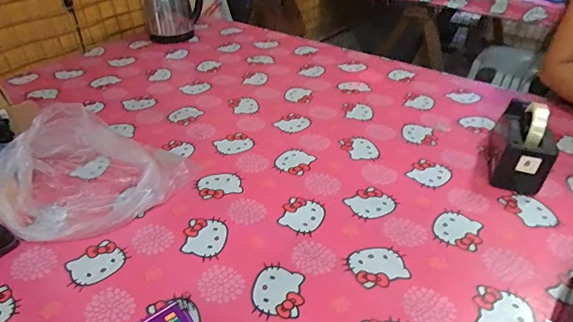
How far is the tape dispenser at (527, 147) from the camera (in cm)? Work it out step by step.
Edges: (521, 99), (521, 194)
Physical span ≈ 17.7 cm
Apparent span = 194 − 99 = 95 px
Focal length ≈ 390 px
Depth = focal length × physical span ÷ apparent span = 390 × 17.7 ÷ 95 = 72.7 cm
